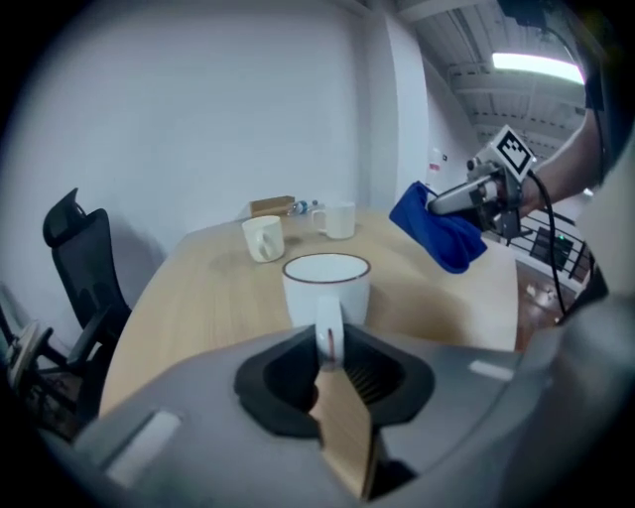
Of point (x=387, y=271) and point (x=201, y=226), the one with the larger depth is point (x=201, y=226).
Of point (x=223, y=337) and point (x=401, y=152), the one in front from the camera's view is point (x=223, y=337).
Looking through the camera, point (x=318, y=331) is about 9 cm away.
The nearer to the camera, of point (x=451, y=200) and point (x=245, y=276), is point (x=451, y=200).
